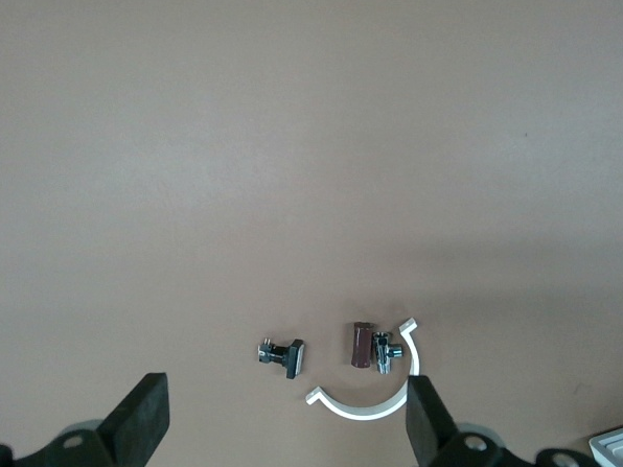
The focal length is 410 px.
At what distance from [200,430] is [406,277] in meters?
0.397

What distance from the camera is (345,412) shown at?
58.8 centimetres

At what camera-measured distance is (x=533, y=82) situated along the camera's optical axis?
0.558 metres

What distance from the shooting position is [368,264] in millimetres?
589

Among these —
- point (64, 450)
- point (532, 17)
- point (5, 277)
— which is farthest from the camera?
point (5, 277)

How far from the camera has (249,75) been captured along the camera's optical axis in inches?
22.56

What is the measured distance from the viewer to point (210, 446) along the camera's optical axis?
0.622 meters

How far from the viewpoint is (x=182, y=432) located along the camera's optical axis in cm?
62.2

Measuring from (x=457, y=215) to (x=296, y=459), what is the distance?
0.444 meters

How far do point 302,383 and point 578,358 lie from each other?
411 millimetres

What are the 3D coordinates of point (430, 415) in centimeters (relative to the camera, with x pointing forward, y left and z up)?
(11.8, -3.5, -5.4)

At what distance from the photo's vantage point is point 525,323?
23.09 inches

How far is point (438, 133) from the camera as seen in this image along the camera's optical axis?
56.9 cm

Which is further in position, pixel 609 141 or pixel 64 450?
pixel 609 141

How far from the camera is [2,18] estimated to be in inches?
22.78

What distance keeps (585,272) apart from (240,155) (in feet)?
1.720

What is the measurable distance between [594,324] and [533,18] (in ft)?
1.446

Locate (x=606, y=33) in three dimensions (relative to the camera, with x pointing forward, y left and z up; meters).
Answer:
(0.550, -0.398, 0.269)

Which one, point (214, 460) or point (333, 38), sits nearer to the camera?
point (333, 38)

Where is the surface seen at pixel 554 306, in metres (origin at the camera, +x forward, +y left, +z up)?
(0.583, -0.355, -0.107)

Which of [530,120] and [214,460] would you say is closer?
[530,120]

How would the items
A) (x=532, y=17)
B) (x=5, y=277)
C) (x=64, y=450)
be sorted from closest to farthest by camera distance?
(x=64, y=450)
(x=532, y=17)
(x=5, y=277)

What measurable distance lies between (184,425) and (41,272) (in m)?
0.321
